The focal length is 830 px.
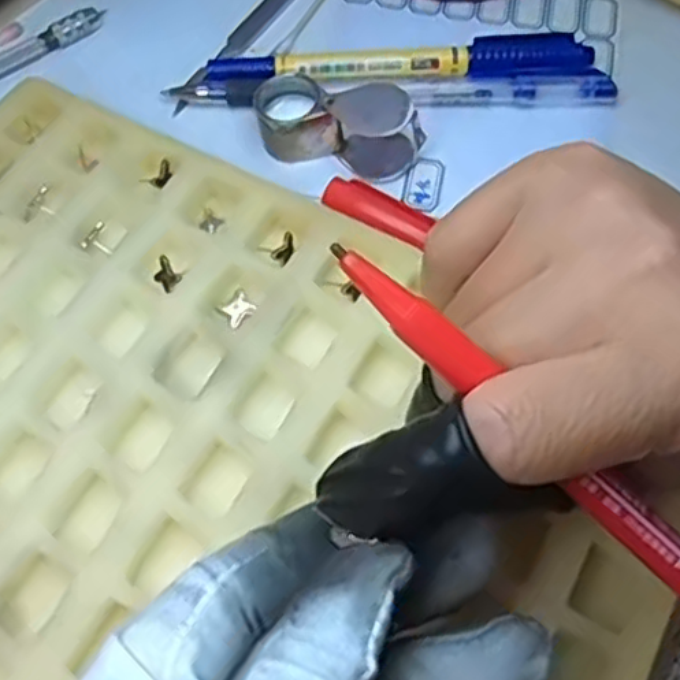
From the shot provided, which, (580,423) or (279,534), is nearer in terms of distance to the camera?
(580,423)

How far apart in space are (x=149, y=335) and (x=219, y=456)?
4.3 centimetres

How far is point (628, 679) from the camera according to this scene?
213 millimetres

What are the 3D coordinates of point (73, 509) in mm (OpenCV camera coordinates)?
(-75, 47, 234)

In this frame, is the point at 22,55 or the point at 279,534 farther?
the point at 22,55

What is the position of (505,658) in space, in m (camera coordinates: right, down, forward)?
(0.033, 0.064, 0.176)

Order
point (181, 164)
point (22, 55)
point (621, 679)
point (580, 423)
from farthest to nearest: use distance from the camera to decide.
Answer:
point (22, 55) > point (181, 164) > point (621, 679) > point (580, 423)

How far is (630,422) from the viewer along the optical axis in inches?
5.95

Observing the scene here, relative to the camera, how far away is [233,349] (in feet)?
0.816

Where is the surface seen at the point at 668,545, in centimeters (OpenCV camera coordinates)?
(6.5, 4.0, 17.2)

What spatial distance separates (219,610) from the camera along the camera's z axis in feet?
0.554

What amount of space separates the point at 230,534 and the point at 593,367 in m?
0.113

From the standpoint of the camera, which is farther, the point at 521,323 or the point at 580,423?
the point at 521,323

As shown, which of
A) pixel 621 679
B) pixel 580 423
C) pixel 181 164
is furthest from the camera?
pixel 181 164

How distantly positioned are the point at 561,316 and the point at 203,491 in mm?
119

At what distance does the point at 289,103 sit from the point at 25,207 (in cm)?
9.9

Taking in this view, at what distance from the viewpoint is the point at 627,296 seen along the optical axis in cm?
15.9

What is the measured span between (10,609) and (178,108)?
0.592 feet

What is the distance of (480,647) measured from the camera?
17.7 cm

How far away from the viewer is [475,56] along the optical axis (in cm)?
30.6

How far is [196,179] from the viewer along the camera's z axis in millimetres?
273

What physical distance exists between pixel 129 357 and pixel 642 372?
154 millimetres

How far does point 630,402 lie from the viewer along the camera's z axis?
15.1 cm
